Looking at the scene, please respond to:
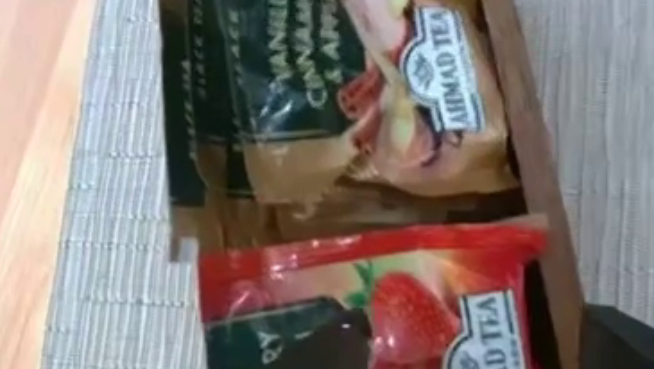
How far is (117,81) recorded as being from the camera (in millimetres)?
246

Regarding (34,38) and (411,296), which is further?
(34,38)

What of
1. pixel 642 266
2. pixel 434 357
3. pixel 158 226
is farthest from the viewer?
pixel 158 226

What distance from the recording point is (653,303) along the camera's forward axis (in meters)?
0.15

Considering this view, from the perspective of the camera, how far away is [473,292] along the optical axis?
113mm

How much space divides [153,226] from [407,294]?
139 mm

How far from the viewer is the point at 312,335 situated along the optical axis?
91mm

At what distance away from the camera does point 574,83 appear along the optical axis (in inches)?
6.84

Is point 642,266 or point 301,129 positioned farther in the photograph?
point 642,266

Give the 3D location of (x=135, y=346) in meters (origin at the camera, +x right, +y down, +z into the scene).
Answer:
(-0.069, 0.059, 0.220)

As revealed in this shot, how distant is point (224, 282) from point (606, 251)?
112mm

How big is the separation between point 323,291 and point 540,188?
0.170 feet

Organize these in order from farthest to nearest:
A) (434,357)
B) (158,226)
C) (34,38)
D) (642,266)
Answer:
(34,38), (158,226), (642,266), (434,357)

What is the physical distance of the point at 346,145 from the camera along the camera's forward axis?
0.394 ft

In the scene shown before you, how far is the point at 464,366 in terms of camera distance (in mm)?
110

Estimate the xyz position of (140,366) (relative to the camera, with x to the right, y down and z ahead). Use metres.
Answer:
(-0.066, 0.066, 0.217)

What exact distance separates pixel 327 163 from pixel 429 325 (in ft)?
0.12

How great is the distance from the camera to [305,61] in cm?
12.0

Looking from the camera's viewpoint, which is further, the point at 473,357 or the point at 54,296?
the point at 54,296

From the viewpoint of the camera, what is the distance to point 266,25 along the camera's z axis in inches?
4.75

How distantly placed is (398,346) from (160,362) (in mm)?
131

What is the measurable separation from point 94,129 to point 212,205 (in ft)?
0.47

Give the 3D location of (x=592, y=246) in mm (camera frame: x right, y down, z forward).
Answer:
(79, 18, 163)
